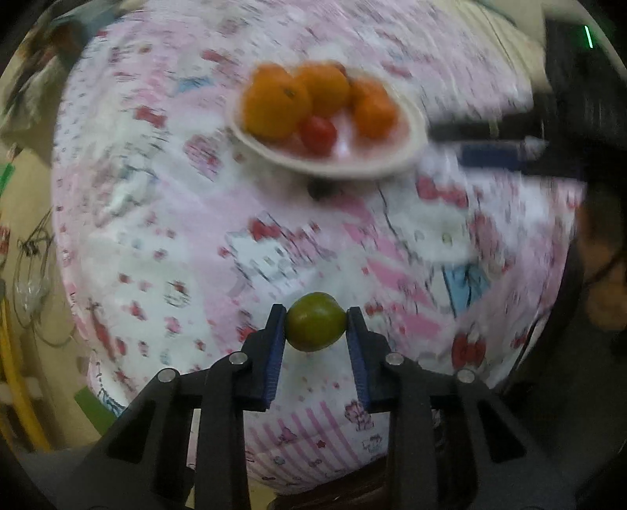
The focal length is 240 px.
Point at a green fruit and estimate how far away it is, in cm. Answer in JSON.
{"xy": [316, 326], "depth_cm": 11.0}
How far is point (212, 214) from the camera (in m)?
0.17
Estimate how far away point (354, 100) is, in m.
0.22
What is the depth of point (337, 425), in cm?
12.6
